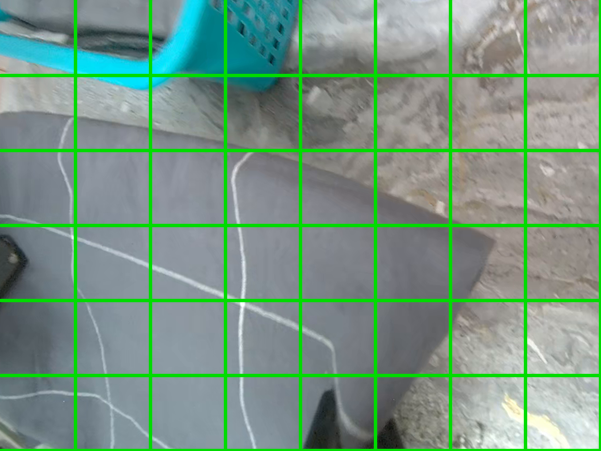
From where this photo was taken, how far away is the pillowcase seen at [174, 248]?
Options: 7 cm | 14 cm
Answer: 14 cm
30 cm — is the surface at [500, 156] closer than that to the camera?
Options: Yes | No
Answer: Yes
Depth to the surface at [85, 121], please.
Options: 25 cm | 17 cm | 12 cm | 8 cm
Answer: 17 cm
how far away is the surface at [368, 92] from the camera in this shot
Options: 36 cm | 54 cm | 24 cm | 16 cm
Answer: 24 cm
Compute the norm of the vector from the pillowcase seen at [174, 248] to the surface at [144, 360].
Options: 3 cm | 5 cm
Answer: 5 cm
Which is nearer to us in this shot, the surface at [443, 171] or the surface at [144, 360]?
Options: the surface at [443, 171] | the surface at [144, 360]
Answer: the surface at [144, 360]
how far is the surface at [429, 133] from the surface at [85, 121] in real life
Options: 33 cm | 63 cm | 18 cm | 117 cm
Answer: 18 cm
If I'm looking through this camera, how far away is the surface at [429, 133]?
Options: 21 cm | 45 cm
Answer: 21 cm
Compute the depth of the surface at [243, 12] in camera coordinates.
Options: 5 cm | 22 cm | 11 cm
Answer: 22 cm
